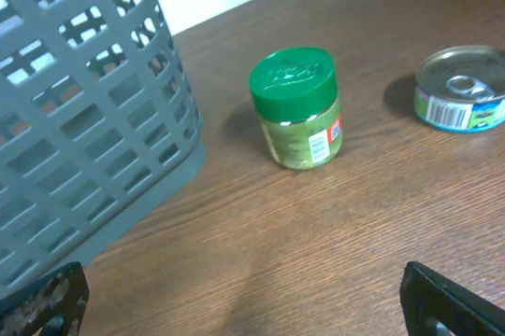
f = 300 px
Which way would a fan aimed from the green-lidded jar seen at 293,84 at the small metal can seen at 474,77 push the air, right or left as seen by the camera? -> right
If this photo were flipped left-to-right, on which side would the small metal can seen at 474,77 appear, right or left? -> left
